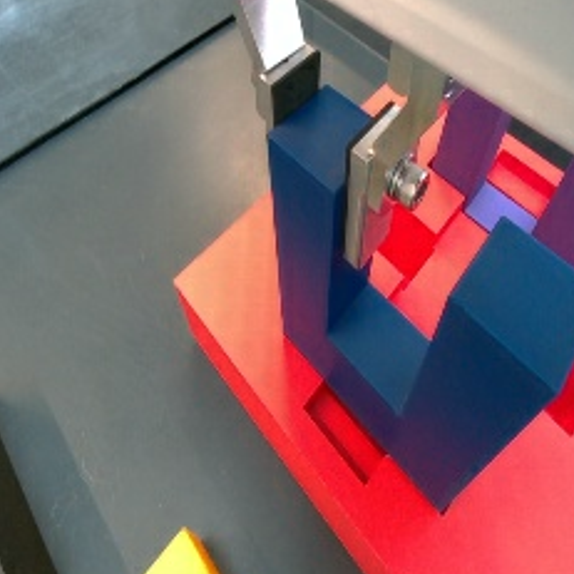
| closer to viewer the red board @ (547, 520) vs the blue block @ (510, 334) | the blue block |
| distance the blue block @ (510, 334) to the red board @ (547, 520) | 11 cm |
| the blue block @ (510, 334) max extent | 10 cm |
